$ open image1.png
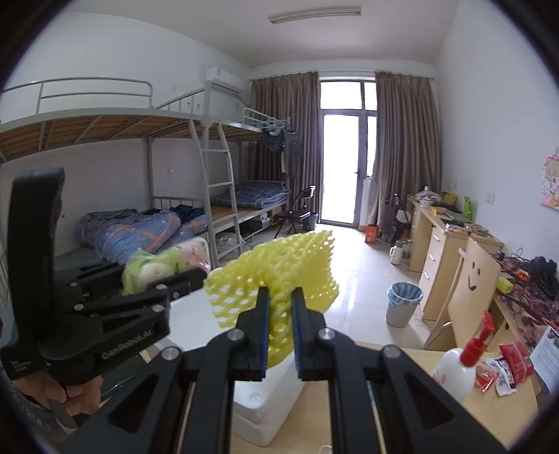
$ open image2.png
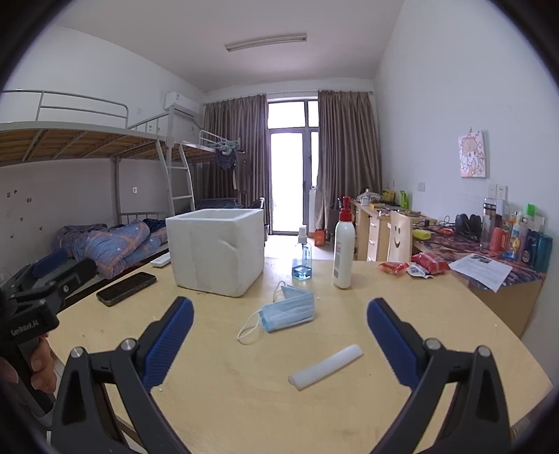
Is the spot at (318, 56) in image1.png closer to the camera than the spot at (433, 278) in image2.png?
no
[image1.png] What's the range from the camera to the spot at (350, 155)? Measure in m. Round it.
3.2 m
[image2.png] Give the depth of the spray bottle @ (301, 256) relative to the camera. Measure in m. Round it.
0.5 m
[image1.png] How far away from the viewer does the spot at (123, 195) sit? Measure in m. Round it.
1.9 m
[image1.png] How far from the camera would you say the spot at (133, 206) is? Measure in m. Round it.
2.0 m
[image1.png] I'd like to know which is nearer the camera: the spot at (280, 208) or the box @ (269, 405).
the box @ (269, 405)
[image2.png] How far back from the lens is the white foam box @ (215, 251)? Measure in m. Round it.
0.4 m
